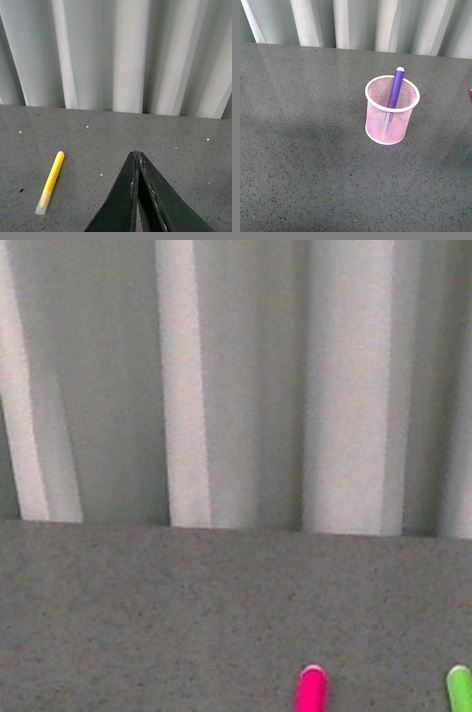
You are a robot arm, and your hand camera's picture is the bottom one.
The estimated depth of the surface at x=27, y=561 from the camera is 61.0 centimetres.
The distance from the camera to the surface at x=144, y=500 is 69.2 centimetres.
The surface at x=68, y=406 sits 62.3 centimetres from the camera.
Along the camera's viewing axis, the surface at x=233, y=500 is 65.3 centimetres out.
The distance separating the surface at x=264, y=346 and the surface at x=144, y=500 is roughly 17.3 centimetres.
For the surface at x=205, y=701 versus the surface at x=264, y=346, the deeper object is the surface at x=264, y=346.
The photo places the surface at x=198, y=537 at a depth of 63.8 centimetres.
